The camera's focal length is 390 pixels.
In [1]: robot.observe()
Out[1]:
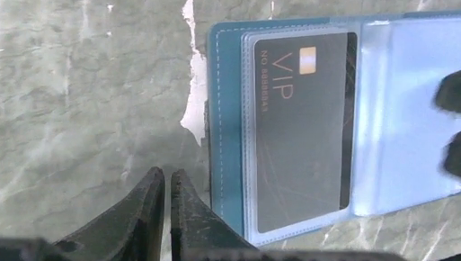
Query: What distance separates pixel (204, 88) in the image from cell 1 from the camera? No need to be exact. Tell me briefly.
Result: Maybe 16 centimetres.
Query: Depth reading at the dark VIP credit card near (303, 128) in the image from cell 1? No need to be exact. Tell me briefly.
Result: I'd estimate 18 centimetres.
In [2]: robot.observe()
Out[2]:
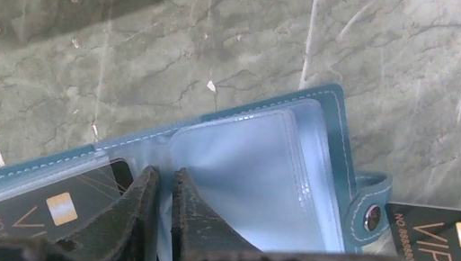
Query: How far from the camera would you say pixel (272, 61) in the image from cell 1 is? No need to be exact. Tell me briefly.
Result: Pixel (272, 61) in the image from cell 1 sits about 17 centimetres away.
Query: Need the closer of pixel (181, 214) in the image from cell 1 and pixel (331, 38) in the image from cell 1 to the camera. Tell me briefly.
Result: Closer: pixel (181, 214) in the image from cell 1
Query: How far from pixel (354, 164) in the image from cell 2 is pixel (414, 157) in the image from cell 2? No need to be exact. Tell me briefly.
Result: 3 centimetres
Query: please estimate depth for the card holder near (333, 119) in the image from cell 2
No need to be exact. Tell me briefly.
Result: About 17 centimetres.
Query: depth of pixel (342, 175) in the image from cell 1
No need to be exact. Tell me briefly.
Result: Its depth is about 20 centimetres.
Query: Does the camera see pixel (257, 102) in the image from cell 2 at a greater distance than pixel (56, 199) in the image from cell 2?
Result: Yes.
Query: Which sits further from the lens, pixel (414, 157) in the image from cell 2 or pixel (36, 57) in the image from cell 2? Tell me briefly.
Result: Pixel (414, 157) in the image from cell 2 is the more distant one.
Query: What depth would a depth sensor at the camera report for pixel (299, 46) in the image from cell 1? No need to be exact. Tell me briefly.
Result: Somewhere near 17 centimetres.
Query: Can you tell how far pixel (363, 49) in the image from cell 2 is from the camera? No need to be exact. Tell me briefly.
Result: Close to 16 centimetres.
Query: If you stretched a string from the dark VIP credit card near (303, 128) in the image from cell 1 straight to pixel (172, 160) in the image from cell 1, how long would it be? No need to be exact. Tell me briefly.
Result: 6 centimetres or so.
